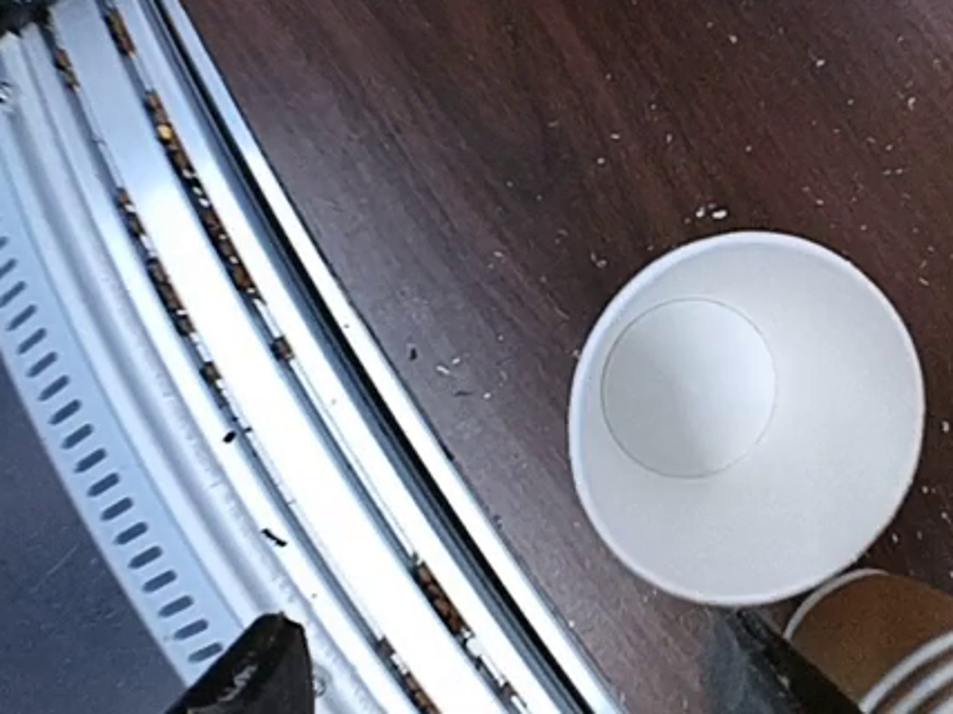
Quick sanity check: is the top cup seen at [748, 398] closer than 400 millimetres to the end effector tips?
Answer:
Yes.
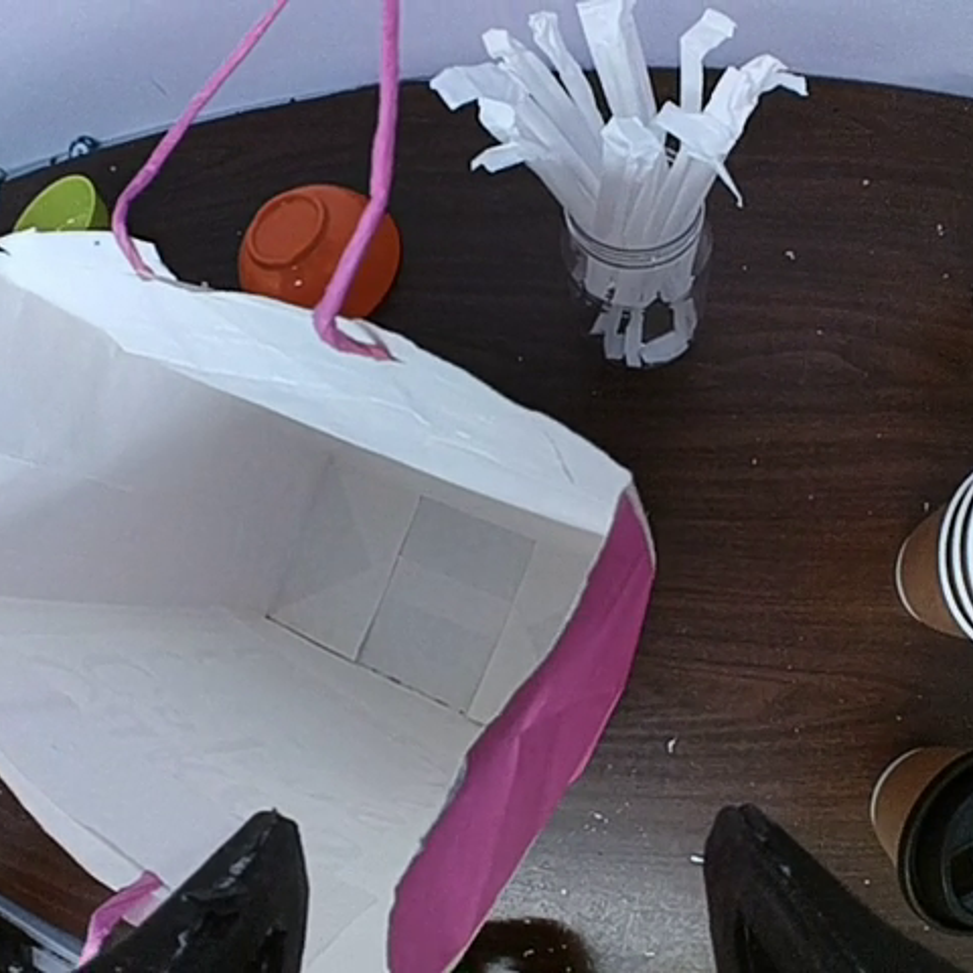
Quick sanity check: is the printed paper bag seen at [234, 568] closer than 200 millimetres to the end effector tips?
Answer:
No.
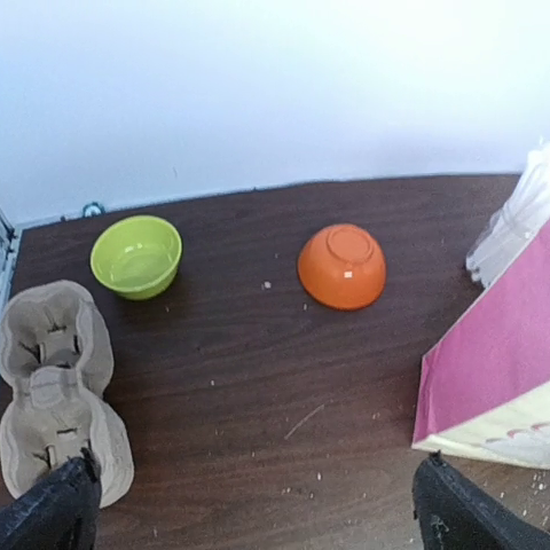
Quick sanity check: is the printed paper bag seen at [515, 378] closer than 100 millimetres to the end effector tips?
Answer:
No.
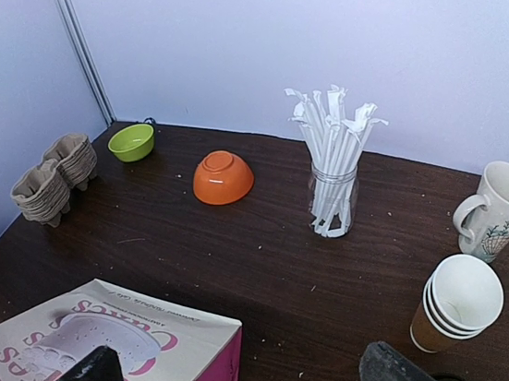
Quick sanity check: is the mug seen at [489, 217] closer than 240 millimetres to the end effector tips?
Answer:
No.
